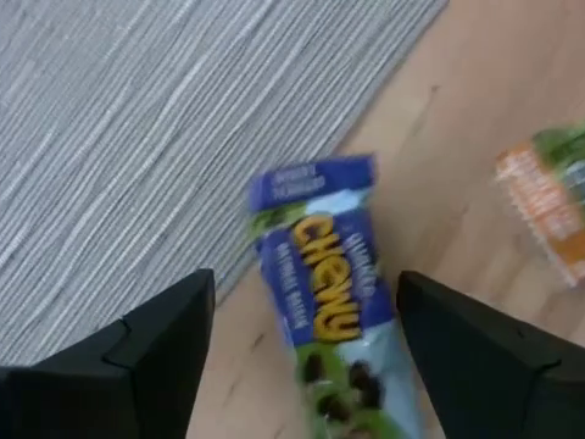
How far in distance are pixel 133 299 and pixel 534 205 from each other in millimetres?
121

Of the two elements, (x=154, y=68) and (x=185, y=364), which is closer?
(x=185, y=364)

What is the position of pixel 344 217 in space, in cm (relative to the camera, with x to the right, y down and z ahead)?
(1.2, 0.0, 9.7)

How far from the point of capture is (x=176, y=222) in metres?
0.121

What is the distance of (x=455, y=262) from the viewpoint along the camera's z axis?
0.117 m

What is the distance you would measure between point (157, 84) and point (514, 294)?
0.125 metres

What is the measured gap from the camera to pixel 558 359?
6.4cm

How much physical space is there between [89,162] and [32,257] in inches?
1.40

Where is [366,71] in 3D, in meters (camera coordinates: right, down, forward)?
(0.022, -0.045, 0.122)

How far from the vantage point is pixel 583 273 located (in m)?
0.110

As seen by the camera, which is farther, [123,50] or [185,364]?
[123,50]

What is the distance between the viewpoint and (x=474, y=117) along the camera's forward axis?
0.119 m

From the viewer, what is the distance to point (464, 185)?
0.118m

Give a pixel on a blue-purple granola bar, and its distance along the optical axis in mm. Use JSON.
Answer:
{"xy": [318, 287], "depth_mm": 96}

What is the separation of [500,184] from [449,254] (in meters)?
0.025

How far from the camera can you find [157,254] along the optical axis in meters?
0.121

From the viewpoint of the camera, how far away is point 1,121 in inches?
4.93
